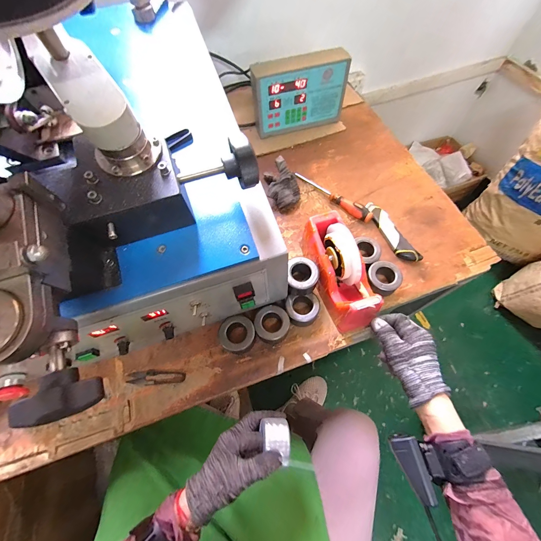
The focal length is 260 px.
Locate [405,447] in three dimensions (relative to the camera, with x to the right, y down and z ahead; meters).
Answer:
(0.165, 0.217, 0.317)

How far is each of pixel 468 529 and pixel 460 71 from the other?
1.441 meters

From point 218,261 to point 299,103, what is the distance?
528mm

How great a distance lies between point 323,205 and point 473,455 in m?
0.484

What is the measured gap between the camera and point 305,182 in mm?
633

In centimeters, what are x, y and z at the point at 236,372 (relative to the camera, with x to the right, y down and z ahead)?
(-5.8, 17.6, 44.8)

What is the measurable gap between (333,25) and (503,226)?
3.213 ft

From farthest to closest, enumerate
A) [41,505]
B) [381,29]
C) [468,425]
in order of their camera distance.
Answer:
[468,425] > [381,29] > [41,505]

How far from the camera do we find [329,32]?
0.778 meters

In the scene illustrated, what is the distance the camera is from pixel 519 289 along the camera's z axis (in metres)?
1.041

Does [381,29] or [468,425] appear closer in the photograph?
[381,29]

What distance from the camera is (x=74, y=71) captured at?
254mm

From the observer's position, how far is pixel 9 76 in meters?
0.303

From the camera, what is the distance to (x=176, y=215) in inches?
12.57

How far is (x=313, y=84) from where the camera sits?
0.616m

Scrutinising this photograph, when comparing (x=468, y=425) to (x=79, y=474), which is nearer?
(x=79, y=474)

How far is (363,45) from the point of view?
83.9 centimetres

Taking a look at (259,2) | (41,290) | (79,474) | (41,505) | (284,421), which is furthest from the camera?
(259,2)

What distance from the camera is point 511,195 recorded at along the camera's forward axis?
0.992 m

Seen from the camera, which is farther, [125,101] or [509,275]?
[509,275]

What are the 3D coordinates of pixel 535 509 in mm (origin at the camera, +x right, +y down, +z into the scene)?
(886, 797, 868)

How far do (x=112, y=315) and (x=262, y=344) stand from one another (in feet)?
0.804

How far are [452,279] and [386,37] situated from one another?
84.2 centimetres
